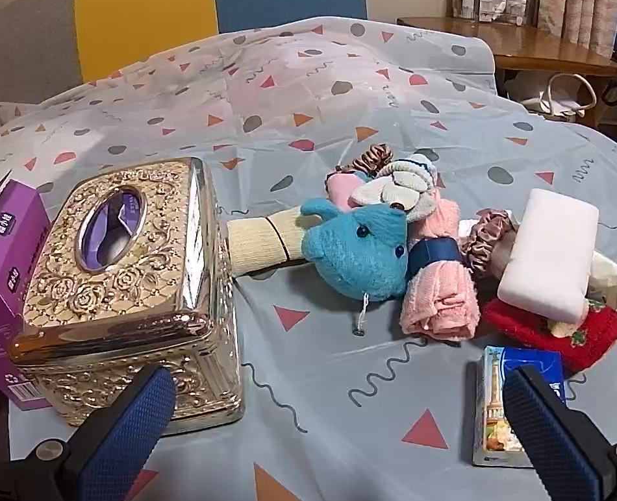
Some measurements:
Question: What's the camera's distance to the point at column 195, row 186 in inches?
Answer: around 10.1 in

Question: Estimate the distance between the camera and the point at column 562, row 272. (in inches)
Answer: around 8.5 in

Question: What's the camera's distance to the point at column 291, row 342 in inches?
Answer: around 10.8 in

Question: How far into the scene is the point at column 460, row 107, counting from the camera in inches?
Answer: around 22.3 in

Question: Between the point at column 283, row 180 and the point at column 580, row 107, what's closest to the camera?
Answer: the point at column 283, row 180

